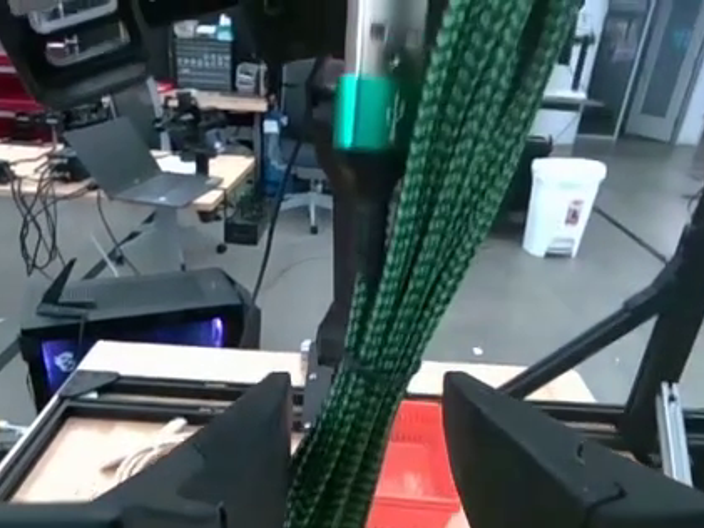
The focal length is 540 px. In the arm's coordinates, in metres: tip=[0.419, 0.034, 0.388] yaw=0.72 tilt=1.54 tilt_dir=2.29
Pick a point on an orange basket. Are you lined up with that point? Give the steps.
Orange basket: pixel (415, 498)
Spot straight below the gripper: (372, 400)
Gap right in the image ≈ 0.091 m
Gap up in the image ≈ 0.314 m, ignoring height (the point only appears below the landing spot because of the viewpoint)
Image right, in the arm's axes = (cos(yaw), sin(yaw)) = (cos(0.72), sin(0.72)) = (0.752, 0.659)
Image up, in the arm's axes = (-sin(yaw), cos(yaw)) = (-0.659, 0.752)
Move = gap right × image right + gap up × image up = 0.091 × (0.752, 0.659) + 0.314 × (-0.659, 0.752) = (-0.138, 0.296) m
Goal = tip + move = (0.419, 0.034) + (-0.138, 0.296) = (0.281, 0.330) m
Distance to move = √((-0.138)² + 0.296²) = 0.327 m
Lined up (within 0.02 m)? 0.327 ≥ 0.02, so no
